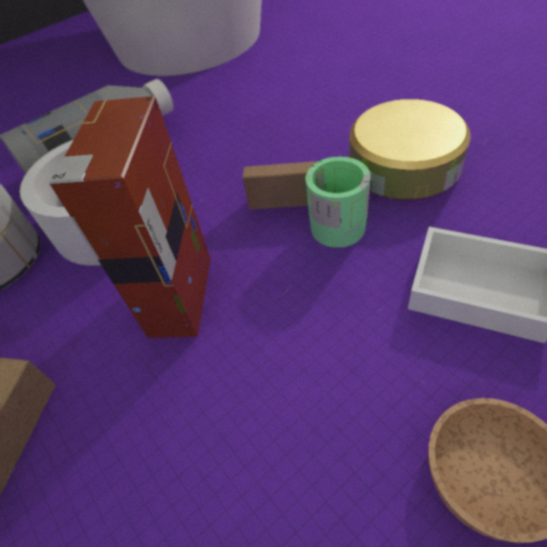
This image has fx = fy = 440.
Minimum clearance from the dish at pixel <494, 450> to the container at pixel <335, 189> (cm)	13
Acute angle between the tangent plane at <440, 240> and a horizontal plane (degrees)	90
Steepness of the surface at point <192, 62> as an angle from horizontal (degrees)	78
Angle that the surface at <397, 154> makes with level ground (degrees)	1
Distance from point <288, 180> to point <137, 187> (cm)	15
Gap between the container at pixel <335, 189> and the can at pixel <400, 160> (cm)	2
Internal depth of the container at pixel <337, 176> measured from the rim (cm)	4
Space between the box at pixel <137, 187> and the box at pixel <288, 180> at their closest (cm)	5
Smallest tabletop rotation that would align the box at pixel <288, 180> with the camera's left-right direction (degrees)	2
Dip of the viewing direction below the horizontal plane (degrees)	50
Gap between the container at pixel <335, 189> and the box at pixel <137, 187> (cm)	7
